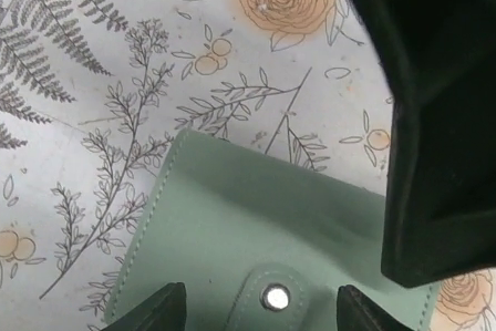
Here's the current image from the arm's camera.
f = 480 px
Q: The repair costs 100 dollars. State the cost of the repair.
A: 100 dollars
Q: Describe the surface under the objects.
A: White covering with a botanical print
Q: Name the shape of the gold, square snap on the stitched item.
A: It's round and silver, not gold and square
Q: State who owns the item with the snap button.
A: Can't tell from the photo
